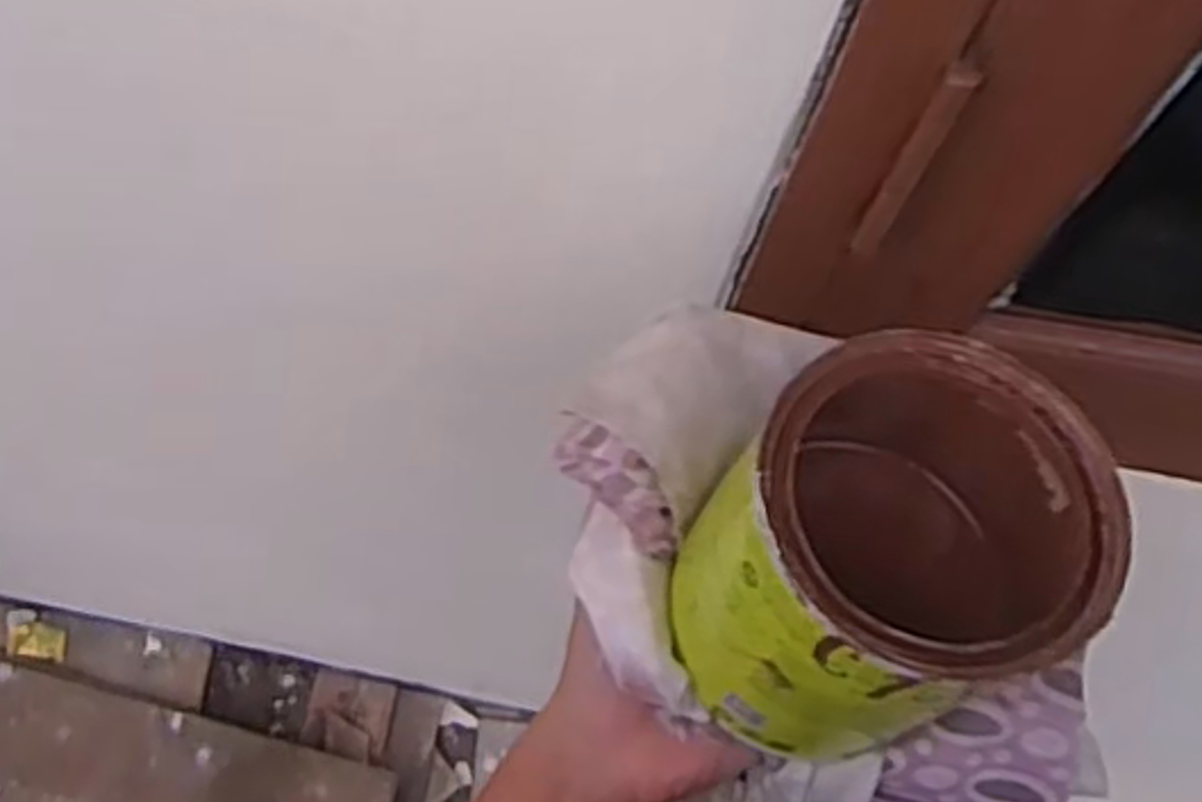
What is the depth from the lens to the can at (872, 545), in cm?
40.5
